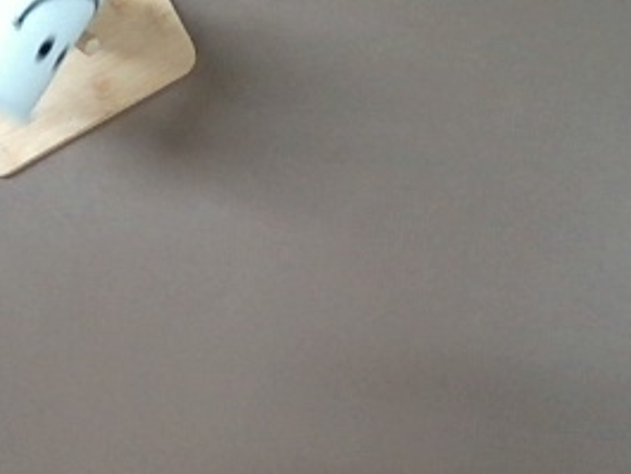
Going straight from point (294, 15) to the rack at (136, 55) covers 4.1 inches.
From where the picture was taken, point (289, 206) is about 24.3 inches away.
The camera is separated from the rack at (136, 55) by 23.8 inches.
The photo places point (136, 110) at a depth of 24.1 inches.
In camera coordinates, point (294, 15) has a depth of 24.3 inches.
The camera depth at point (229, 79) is 24.3 inches.
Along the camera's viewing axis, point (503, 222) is 24.5 inches out.
